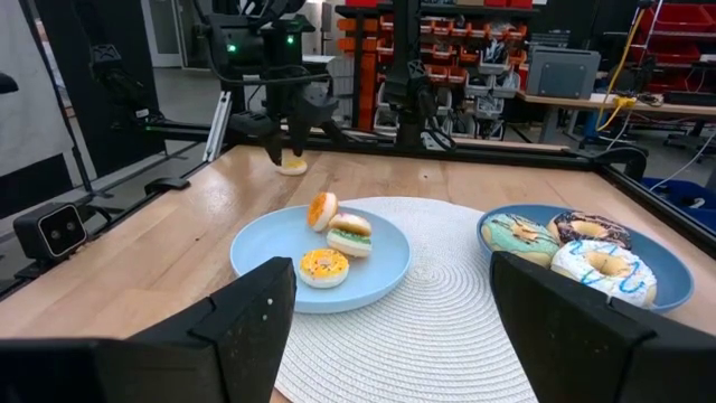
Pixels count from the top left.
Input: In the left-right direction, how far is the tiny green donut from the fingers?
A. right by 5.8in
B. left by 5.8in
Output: A
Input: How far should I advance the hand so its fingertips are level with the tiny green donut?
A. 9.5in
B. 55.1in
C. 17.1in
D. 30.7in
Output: A
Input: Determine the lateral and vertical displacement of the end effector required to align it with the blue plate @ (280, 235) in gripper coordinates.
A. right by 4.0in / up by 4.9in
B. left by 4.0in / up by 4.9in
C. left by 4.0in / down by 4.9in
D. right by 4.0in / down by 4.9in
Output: C
